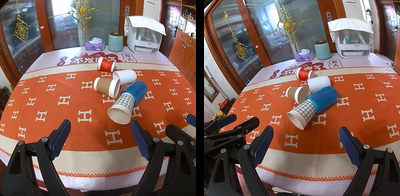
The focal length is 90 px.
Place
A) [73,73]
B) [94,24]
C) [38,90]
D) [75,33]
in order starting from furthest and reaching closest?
[75,33]
[94,24]
[73,73]
[38,90]

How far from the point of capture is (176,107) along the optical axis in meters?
0.305

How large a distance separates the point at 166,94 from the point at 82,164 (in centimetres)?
44.4

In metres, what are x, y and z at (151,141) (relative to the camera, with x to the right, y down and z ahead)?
(0.050, 0.042, 0.070)

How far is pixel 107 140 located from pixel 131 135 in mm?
75

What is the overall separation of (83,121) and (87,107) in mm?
55

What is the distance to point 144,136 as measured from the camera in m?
0.079

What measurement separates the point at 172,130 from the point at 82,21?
835 millimetres

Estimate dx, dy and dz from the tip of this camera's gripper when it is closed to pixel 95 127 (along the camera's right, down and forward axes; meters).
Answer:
(-0.011, 0.063, 0.153)

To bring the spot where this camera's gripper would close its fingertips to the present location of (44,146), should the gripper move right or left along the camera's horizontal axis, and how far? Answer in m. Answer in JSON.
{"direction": "left", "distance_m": 0.055}

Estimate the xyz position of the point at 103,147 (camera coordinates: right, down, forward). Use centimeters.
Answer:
(1.4, 14.5, 24.2)

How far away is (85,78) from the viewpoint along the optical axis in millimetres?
429

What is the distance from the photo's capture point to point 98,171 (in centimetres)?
19.7

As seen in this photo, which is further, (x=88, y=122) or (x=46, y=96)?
(x=46, y=96)

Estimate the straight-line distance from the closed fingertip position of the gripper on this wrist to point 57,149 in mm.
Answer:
75

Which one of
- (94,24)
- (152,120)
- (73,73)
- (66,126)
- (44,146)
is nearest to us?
(44,146)

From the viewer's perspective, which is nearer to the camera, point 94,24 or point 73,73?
point 73,73

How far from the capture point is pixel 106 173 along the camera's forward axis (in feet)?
0.634

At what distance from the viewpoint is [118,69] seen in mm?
472

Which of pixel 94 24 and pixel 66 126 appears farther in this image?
pixel 94 24

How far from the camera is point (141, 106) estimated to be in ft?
1.071

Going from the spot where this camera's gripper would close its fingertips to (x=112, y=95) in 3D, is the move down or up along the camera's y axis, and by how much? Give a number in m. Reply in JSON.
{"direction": "up", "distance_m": 0.038}

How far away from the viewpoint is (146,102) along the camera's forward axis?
1.098 feet

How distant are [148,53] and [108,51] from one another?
0.329 metres

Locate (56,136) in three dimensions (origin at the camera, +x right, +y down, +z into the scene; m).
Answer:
(-0.043, 0.040, 0.084)

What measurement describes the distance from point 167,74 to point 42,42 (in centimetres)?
102.6

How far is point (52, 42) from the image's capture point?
2.175 feet
